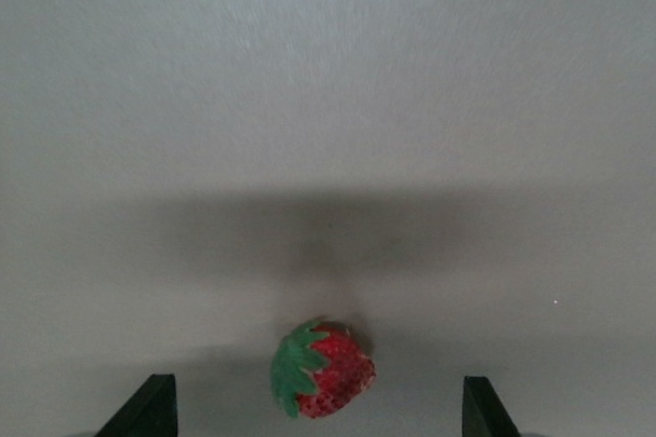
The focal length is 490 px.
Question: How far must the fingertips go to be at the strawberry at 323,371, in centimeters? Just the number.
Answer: 1.0

